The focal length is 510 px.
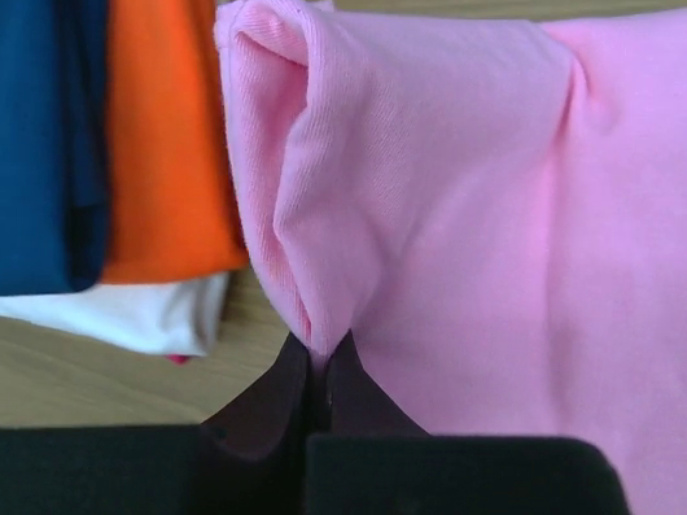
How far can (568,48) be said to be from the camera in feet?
0.553

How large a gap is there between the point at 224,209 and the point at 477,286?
0.318 feet

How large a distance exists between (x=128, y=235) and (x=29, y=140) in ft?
0.156

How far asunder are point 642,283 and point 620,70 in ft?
0.230

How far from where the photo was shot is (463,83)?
0.468 ft

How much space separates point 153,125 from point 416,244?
0.110m

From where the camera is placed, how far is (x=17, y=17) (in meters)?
0.173

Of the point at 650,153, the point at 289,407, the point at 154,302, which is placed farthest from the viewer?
the point at 154,302

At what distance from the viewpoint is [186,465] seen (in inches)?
1.31

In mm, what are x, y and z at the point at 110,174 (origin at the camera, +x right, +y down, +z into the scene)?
(-90, -32, 197)

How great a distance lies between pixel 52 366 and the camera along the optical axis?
0.320 metres

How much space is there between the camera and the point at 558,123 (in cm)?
17.1

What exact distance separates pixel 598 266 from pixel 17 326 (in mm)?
348

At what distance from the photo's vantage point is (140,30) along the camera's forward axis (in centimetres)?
18.6

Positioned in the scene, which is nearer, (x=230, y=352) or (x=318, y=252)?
(x=318, y=252)

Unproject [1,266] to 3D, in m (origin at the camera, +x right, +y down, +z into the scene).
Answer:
(-0.127, 0.003, 0.188)

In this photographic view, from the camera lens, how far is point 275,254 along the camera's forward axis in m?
0.115

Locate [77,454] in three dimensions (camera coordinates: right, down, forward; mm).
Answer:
(-17, 13, 32)

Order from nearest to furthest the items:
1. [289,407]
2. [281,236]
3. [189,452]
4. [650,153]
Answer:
[189,452], [289,407], [281,236], [650,153]

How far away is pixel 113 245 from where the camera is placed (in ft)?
0.665

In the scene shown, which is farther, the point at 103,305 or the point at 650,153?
the point at 103,305

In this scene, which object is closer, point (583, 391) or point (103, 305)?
point (583, 391)

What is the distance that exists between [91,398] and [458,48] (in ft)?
0.933
